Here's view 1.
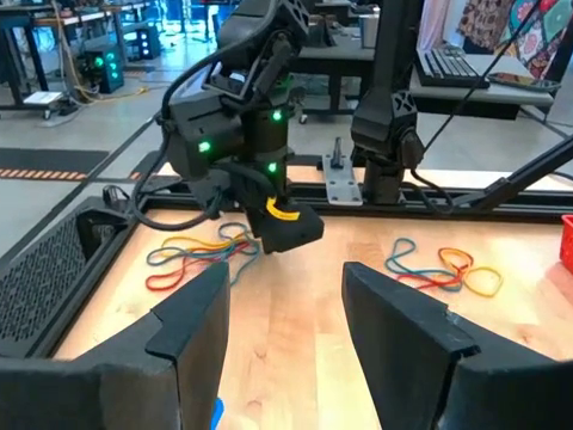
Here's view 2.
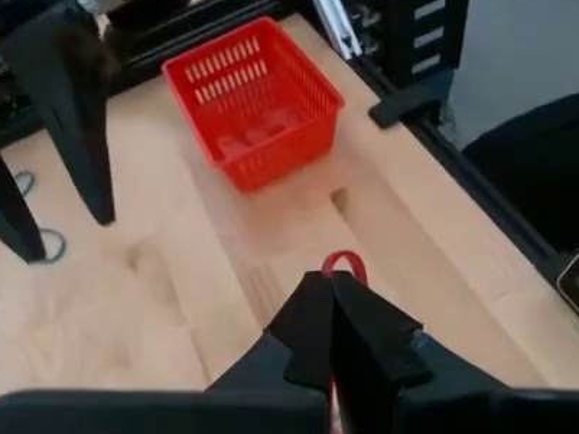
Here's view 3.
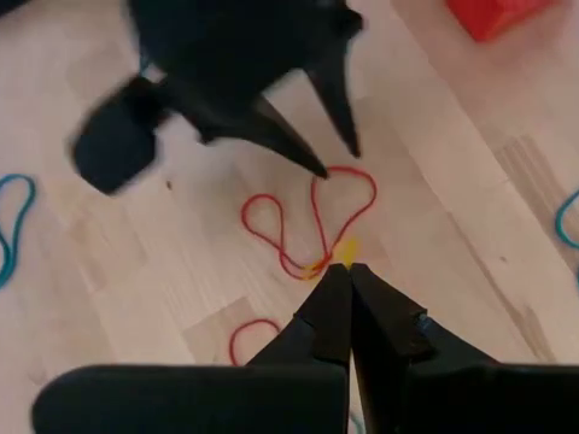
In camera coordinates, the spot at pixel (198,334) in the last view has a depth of 256 millimetres.
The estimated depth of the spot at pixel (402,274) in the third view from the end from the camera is 483 millimetres.
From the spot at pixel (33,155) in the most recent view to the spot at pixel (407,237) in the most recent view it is 271 millimetres.
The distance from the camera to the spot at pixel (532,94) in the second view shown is 1355 millimetres.
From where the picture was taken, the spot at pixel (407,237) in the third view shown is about 246 millimetres away.
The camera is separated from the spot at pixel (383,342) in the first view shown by 83 millimetres.
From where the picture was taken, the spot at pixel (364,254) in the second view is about 344 millimetres away.
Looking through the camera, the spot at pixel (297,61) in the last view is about 121 millimetres away.
